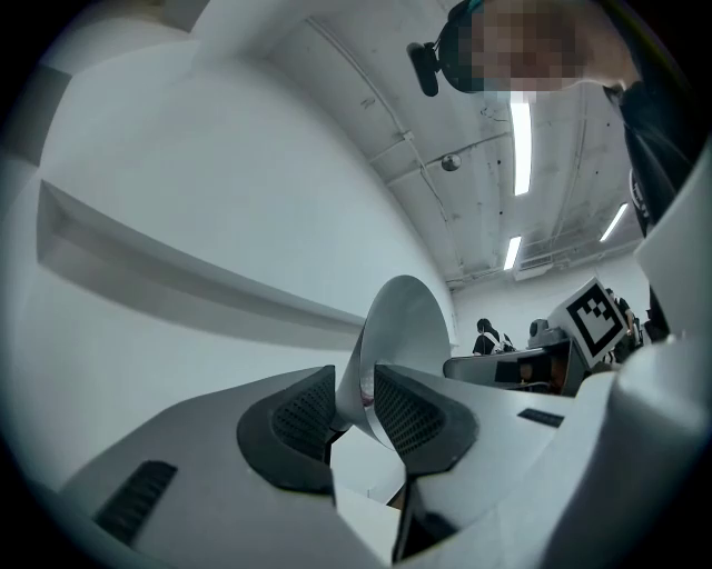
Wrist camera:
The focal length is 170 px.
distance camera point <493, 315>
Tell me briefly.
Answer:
It's about 3.38 m away.
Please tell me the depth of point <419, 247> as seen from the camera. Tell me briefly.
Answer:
About 2.27 m from the camera.
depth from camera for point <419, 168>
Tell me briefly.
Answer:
Point <419, 168> sits about 1.45 m away.
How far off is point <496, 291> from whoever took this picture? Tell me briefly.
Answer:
That's 3.50 m.
